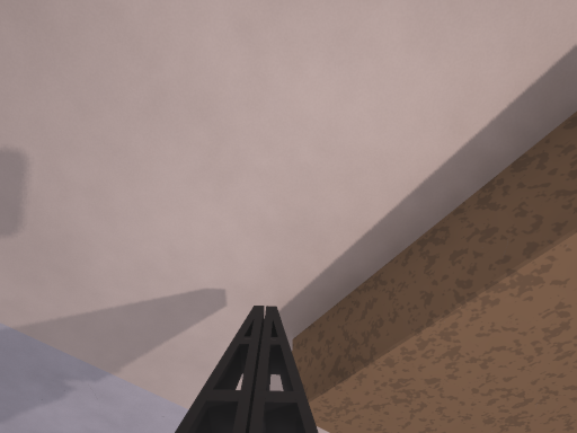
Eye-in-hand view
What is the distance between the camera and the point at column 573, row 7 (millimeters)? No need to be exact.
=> 91mm.
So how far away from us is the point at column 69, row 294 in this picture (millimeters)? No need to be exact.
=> 165mm.
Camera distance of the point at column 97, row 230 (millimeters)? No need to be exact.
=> 142mm.
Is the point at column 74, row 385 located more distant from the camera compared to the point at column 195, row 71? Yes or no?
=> Yes.
